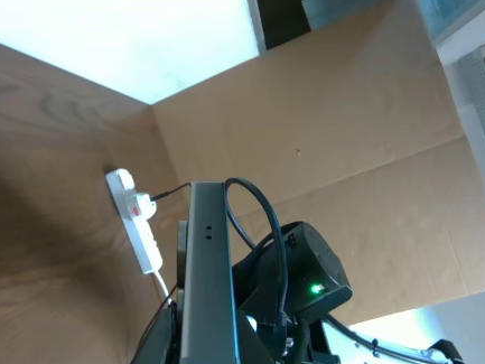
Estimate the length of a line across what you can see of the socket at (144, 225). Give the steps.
Actual size ~ 20.8 cm
Edges: (121, 168), (161, 267)
Size in the image = sqrt((161 - 121)**2 + (267 - 168)**2) = 107 px
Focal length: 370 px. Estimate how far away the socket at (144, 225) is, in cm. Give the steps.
Distance from the camera = focal length * actual size / size in the image = 370 * 20.8 / 107 = 71.9 cm
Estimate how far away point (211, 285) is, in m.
0.087
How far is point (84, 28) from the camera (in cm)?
57.2
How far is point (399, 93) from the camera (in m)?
0.950
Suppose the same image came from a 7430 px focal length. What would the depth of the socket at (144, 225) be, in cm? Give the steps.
Distance from the camera = focal length * actual size / size in the image = 7430 * 20.8 / 107 = 1444.3 cm
